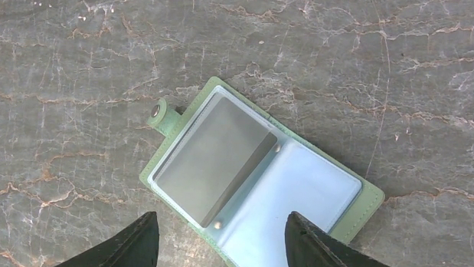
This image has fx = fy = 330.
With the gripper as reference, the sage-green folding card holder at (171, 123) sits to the left.
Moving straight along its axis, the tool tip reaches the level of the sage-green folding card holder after 12 cm.
